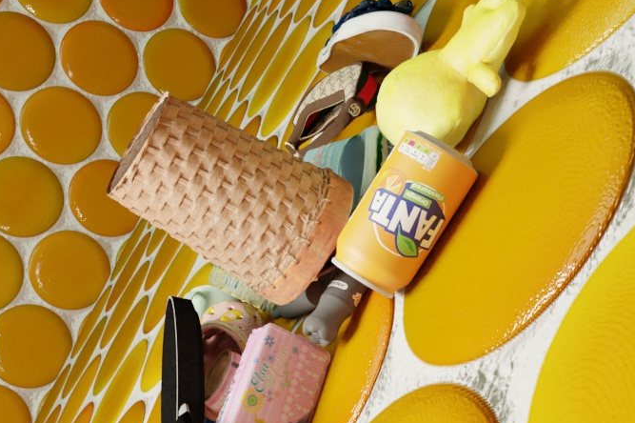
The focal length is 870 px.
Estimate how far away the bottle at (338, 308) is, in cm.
88.8
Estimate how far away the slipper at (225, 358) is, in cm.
106.7
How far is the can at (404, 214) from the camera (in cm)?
80.3
